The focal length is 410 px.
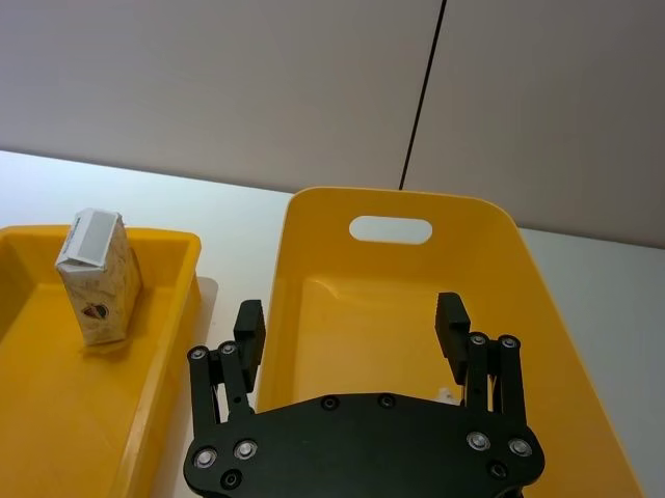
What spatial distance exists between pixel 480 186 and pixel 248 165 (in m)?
0.303

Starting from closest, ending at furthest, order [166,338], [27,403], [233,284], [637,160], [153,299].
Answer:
[166,338] → [27,403] → [153,299] → [233,284] → [637,160]

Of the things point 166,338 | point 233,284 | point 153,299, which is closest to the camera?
point 166,338

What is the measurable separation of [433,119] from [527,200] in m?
0.176

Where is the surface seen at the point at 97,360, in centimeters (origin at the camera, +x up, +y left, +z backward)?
(-9.6, 20.3, -34.7)

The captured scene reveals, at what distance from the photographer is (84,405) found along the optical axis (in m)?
0.319

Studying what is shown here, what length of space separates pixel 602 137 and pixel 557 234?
0.143m

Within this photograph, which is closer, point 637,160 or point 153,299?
point 153,299

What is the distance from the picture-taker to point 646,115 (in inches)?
17.20

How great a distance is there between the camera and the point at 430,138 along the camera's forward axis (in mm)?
487

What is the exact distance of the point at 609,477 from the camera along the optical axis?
0.235m

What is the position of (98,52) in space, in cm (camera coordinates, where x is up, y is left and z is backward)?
(22.1, 26.5, -45.3)

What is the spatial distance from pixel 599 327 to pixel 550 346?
20.6 cm

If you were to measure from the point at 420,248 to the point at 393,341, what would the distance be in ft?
0.322

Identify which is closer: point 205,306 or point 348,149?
point 205,306

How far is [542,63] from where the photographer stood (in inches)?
16.30

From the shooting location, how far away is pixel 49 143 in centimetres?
54.4

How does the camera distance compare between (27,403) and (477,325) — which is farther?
(477,325)

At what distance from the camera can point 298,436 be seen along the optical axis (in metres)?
0.114

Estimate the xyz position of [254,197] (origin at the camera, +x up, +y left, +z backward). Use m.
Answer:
(0.067, 0.105, -0.537)

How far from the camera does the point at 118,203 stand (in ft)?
1.636

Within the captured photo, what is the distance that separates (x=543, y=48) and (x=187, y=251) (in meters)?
0.398

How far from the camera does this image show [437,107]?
0.459m
